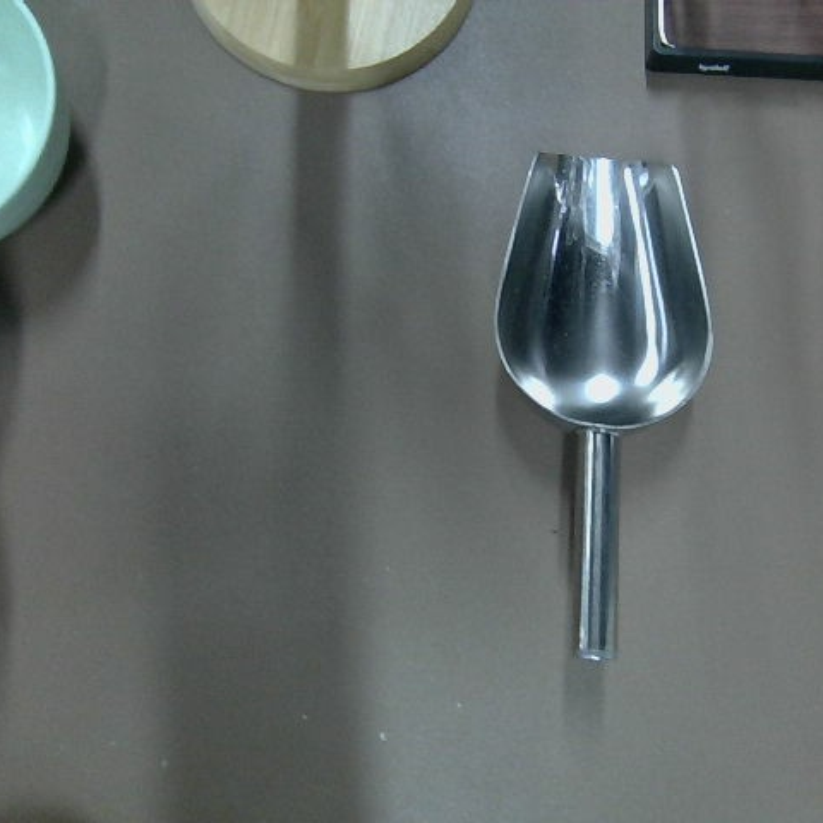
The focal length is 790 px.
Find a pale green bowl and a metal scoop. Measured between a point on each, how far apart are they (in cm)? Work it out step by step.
Pale green bowl: at (16, 115), depth ≈ 37.4 cm
Metal scoop: at (602, 299), depth ≈ 36.9 cm
Gap across the image ≈ 29.1 cm
Depth gap = 37.4 − 36.9 = 0.5 cm
Straight-line distance = √(gap across the image² + depth gap²) = √(29.1² + 0.5²) = 29.1 cm
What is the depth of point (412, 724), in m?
0.36
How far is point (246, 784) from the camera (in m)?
0.36
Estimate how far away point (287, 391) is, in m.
0.38
